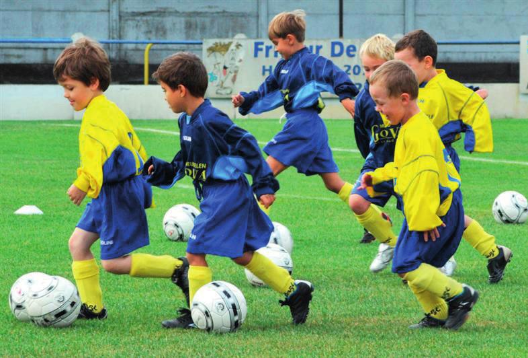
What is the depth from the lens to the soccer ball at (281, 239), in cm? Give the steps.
Edges: (273, 221), (291, 253)
True size across the line of sight ≈ 27.1 cm
Size in pixels = √((291 − 273)² + (253 − 221)²) = 37 px
Focal length ≈ 1980 px
Distance from the camera = focal length × true size ÷ size in pixels = 1980 × 27.1 ÷ 37 = 1450.2 cm
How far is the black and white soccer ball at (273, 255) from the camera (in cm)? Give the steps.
Edges: (245, 276), (290, 254)
True size across the line of sight ≈ 32.9 cm
Size in pixels = √((290 − 245)² + (276 − 254)²) = 50 px
Distance from the camera = focal length × true size ÷ size in pixels = 1980 × 32.9 ÷ 50 = 1302.8 cm
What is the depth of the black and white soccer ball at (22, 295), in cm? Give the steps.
Edges: (37, 271), (17, 319)
True size across the line of sight ≈ 28.0 cm
Size in pixels = √((37 − 17)² + (319 − 271)²) = 52 px
Distance from the camera = focal length × true size ÷ size in pixels = 1980 × 28.0 ÷ 52 = 1066.2 cm
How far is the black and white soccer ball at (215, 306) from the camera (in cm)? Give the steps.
Edges: (190, 307), (247, 307)
True size across the line of sight ≈ 29.1 cm
Size in pixels = 247 − 190 = 57 px
Distance from the camera = focal length × true size ÷ size in pixels = 1980 × 29.1 ÷ 57 = 1010.8 cm
